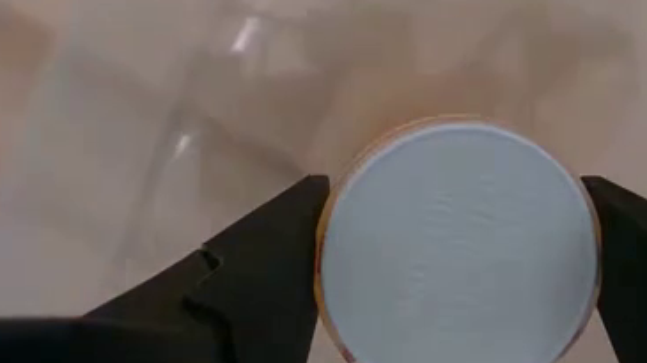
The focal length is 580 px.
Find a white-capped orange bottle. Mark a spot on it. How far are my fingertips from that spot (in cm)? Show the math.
Where the fingertips would meet: pixel (458, 197), depth ≈ 10.9 cm
White-capped orange bottle: pixel (458, 254), depth ≈ 8.7 cm
Ahead = object depth - fingertip depth = 8.7 - 10.9 = -2.2 cm
Right of the fingertips ≈ -0.2 cm
Down from the fingertips ≈ 0.5 cm
Total distance = sqrt(ahead^2 + right^2 + down^2) = sqrt((-2.2)^2 + (-0.2)^2 + 0.5^2) = 2.3 cm
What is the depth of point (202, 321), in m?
0.057
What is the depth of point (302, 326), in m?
0.086
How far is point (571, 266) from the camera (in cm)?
8.9
